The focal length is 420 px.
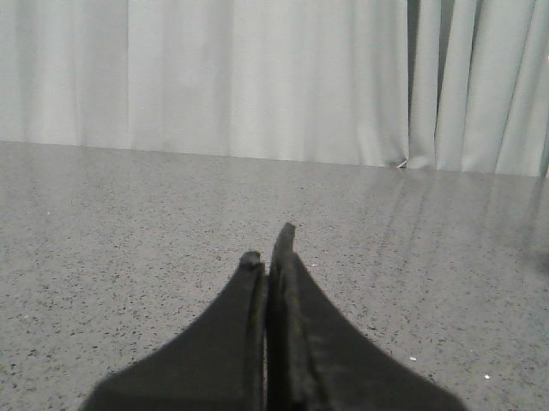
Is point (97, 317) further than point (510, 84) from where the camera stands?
No

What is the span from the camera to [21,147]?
2.396 ft

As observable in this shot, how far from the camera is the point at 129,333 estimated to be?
0.272 m

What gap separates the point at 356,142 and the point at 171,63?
0.364 m

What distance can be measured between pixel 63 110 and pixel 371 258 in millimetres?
620

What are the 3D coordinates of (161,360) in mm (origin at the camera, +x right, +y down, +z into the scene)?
(-18, 27, 66)

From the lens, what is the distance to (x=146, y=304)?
30.5 cm

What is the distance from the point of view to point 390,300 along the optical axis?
336 millimetres

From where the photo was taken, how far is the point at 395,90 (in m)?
0.762

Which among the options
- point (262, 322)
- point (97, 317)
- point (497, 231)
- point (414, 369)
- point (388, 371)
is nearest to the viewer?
point (388, 371)

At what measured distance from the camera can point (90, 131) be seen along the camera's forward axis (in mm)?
767

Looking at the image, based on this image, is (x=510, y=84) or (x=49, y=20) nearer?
(x=49, y=20)

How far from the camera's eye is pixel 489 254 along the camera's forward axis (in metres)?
0.441

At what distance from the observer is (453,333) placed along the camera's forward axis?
0.299 metres

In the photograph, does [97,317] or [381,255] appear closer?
[97,317]

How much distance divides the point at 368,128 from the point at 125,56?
0.452 metres

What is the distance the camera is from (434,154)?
818mm

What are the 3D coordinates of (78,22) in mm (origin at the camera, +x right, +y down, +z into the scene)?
(-329, -275, 710)

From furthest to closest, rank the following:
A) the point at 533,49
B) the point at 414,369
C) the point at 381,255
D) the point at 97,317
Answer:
the point at 533,49
the point at 381,255
the point at 97,317
the point at 414,369

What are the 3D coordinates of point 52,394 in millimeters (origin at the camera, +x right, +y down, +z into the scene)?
(-115, 108, 220)

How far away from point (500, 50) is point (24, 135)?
34.38 inches

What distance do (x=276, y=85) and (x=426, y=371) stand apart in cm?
59.1

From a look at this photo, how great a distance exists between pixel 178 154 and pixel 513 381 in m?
0.633
